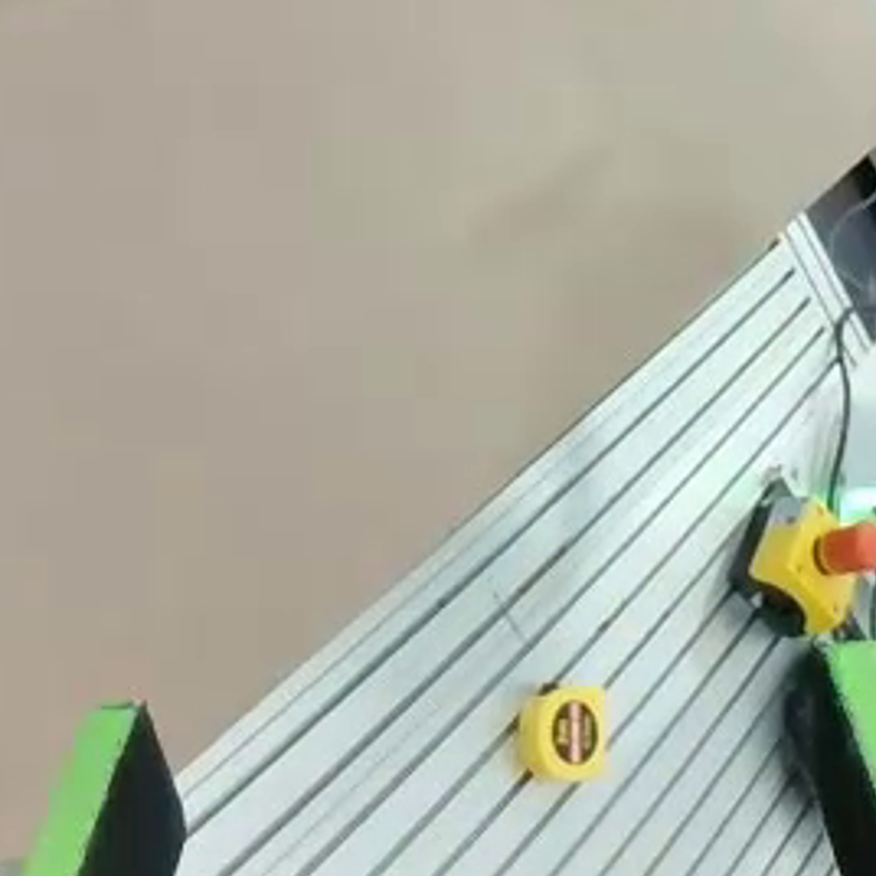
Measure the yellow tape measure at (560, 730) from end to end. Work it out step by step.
Physical size ≈ 6.0 cm
Edge pixels: (560, 684), (560, 782)
Size in pixels = 782 − 684 = 98 px
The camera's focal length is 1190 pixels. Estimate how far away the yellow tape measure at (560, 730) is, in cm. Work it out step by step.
Distance from the camera = focal length × physical size ÷ size in pixels = 1190 × 6.0 ÷ 98 = 72.9 cm
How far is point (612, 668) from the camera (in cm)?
76.6
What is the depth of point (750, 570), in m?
0.863
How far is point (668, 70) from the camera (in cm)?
73.9
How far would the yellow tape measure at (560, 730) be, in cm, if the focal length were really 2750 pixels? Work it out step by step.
Distance from the camera = focal length × physical size ÷ size in pixels = 2750 × 6.0 ÷ 98 = 168.4 cm
